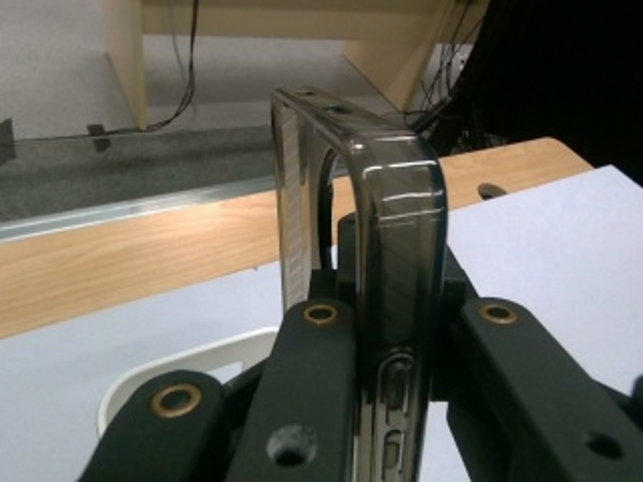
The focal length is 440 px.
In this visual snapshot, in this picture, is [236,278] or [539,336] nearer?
[539,336]

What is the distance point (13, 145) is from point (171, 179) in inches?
19.05

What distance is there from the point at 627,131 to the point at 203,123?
4.507 feet

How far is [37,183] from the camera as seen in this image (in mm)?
1284

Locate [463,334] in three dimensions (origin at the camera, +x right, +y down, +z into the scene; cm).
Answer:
(2.4, 1.6, 7.4)

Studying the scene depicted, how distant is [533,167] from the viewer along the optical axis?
25.09 inches

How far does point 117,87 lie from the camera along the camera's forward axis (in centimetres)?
169.2

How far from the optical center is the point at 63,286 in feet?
1.121

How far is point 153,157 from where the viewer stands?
146.3cm

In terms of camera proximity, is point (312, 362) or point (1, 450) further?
point (1, 450)

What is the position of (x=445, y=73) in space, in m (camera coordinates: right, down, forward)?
(0.557, -0.755, 1.937)

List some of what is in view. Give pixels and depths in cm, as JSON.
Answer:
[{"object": "case", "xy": [384, 250], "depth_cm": 6.8}]

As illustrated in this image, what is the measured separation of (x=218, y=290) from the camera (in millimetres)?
345

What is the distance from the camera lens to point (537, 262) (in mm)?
458

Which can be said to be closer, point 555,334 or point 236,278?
point 236,278

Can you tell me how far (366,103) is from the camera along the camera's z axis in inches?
80.46

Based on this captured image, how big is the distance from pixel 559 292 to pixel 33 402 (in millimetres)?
449

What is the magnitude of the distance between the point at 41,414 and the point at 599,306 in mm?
482
